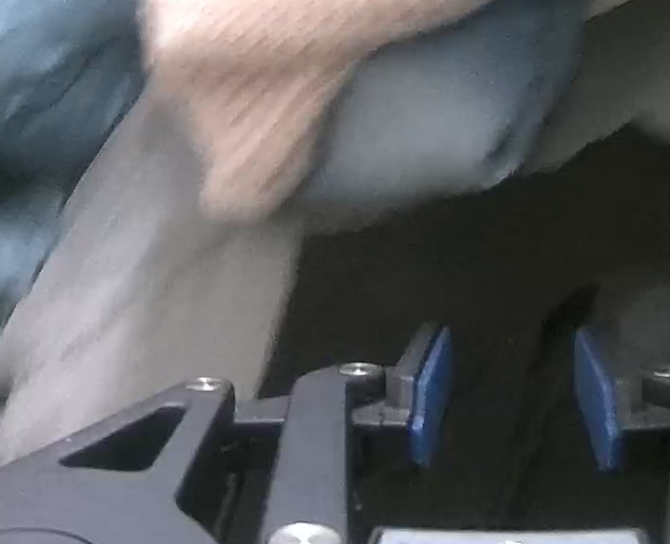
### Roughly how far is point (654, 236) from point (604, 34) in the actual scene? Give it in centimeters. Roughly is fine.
14 centimetres

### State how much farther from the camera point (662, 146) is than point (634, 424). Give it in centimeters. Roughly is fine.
10 centimetres

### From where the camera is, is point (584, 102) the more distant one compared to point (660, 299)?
Yes

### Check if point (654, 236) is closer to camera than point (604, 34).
Yes

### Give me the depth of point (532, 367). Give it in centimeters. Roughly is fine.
17 centimetres

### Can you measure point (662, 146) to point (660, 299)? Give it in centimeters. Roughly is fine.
5 centimetres

